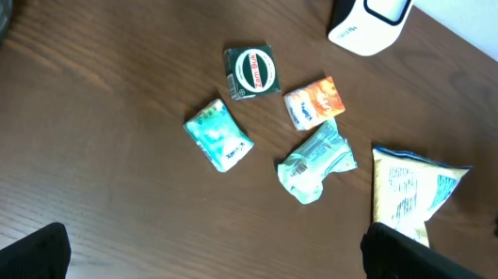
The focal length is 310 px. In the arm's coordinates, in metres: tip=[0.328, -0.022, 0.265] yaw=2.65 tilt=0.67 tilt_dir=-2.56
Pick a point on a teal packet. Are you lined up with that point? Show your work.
Teal packet: pixel (224, 143)
Spot straight below the gripper: (125, 188)
Offset right in the image ≈ 0.107 m
Offset up in the image ≈ 0.054 m
Image right, in the arm's axes = (cos(yaw), sin(yaw)) = (cos(2.65), sin(2.65)) = (-0.882, 0.472)
Image up, in the arm's axes = (-sin(yaw), cos(yaw)) = (-0.472, -0.882)
Move = offset right × image right + offset up × image up = 0.107 × (-0.882, 0.472) + 0.054 × (-0.472, -0.882) = (-0.120, 0.003) m
New position = tip + move = (0.328, -0.022) + (-0.120, 0.003) = (0.208, -0.019) m
Distance to move = √((-0.120)² + 0.003²) = 0.120 m
Lined up (within 0.02 m)? 0.120 ≥ 0.02, so no
